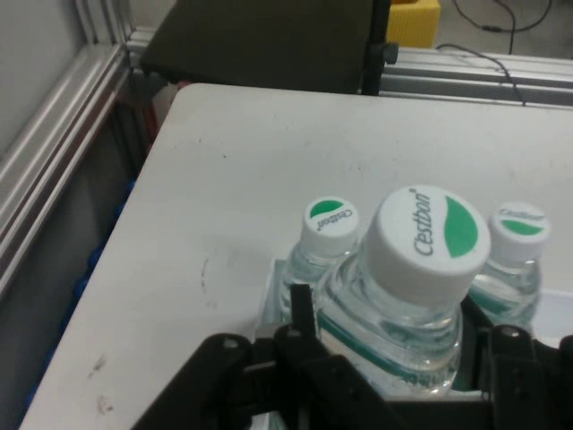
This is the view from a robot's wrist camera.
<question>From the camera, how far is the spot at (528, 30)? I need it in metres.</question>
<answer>I'd say 2.321 m.</answer>
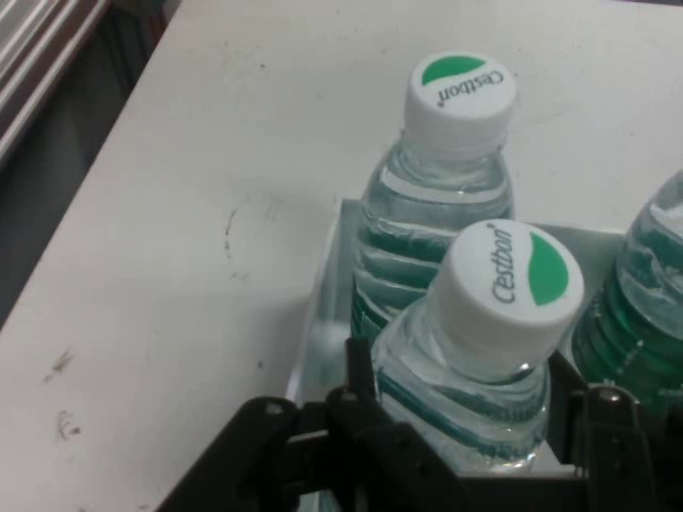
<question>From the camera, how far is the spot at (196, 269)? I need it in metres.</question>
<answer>I'd say 0.384 m.</answer>
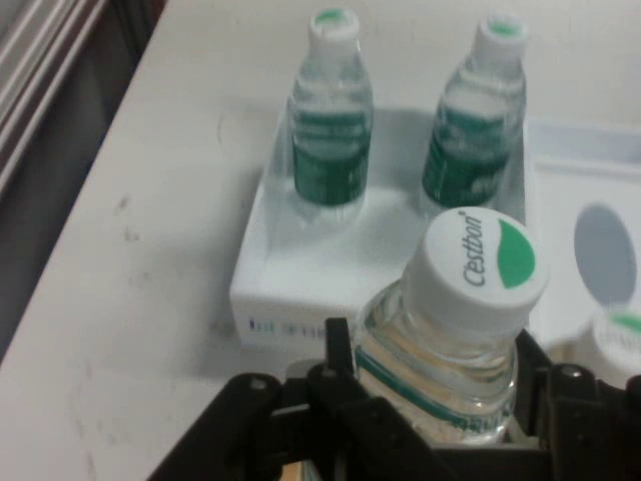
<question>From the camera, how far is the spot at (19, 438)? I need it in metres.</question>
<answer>I'd say 0.416 m.</answer>
